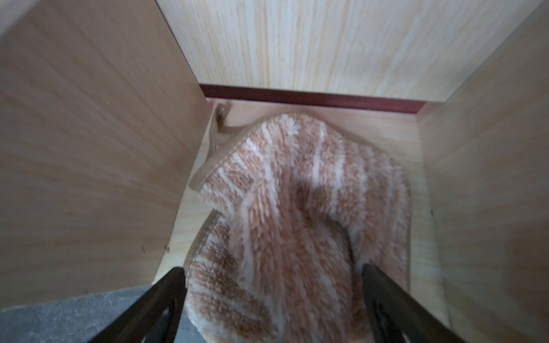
1. Tell me if the tan striped cloth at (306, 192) is further right than the fingers.
(A) Yes
(B) No
(A) Yes
2. How far in front of the end effector tip, along its axis, is the tan striped cloth?
(A) 0.042 metres
(B) 0.059 metres
(C) 0.030 metres
(C) 0.030 metres
